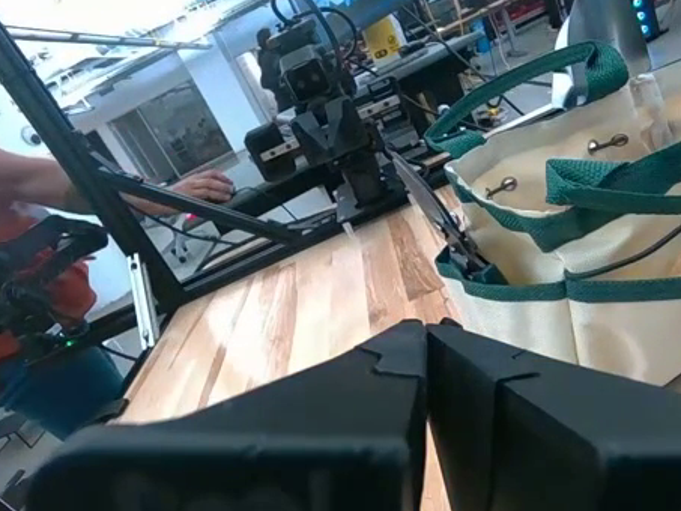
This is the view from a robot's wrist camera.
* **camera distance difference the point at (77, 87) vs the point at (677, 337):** 426.0cm
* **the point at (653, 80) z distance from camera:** 30.3cm
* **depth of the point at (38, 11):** 424.0cm
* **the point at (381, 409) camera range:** 5.5cm
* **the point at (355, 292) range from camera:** 55.7cm
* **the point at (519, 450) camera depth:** 6.0cm
